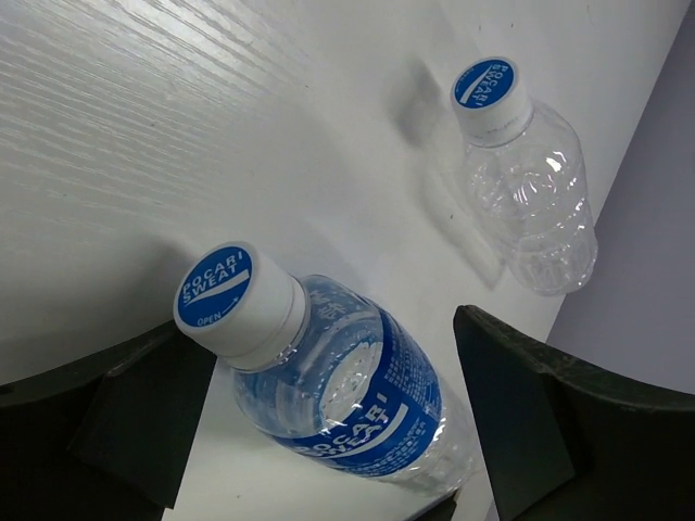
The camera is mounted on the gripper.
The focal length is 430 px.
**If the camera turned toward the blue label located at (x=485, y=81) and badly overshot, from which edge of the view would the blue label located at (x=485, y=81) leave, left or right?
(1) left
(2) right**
1

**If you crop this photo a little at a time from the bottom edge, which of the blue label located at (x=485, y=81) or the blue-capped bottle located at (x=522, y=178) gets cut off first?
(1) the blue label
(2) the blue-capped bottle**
2

